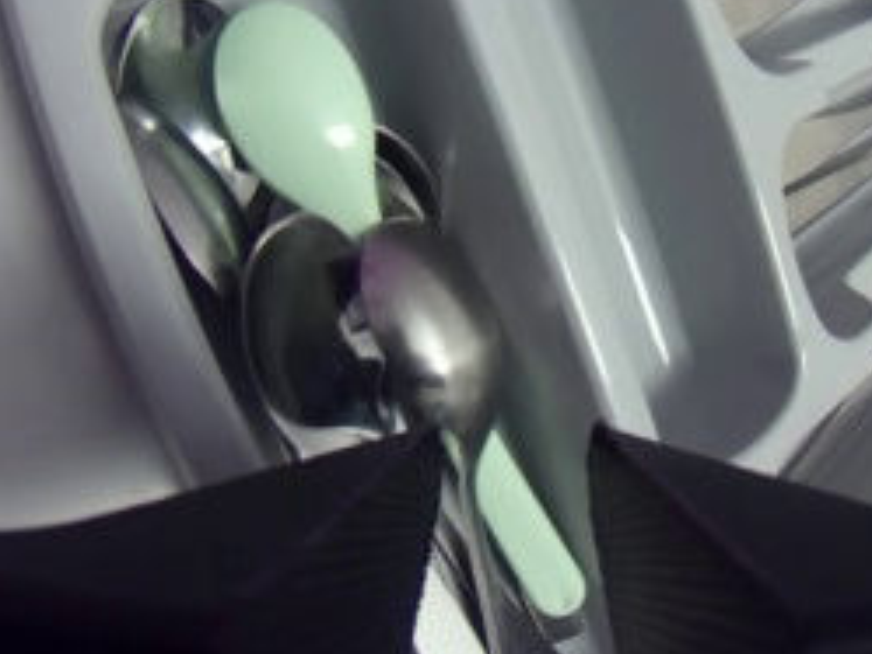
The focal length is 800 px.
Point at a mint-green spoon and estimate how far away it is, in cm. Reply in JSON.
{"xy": [313, 103], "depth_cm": 13.0}
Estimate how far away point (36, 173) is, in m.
0.121
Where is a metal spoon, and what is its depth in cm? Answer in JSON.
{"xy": [400, 330], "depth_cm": 13.2}
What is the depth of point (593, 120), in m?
0.179
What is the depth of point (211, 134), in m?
0.122
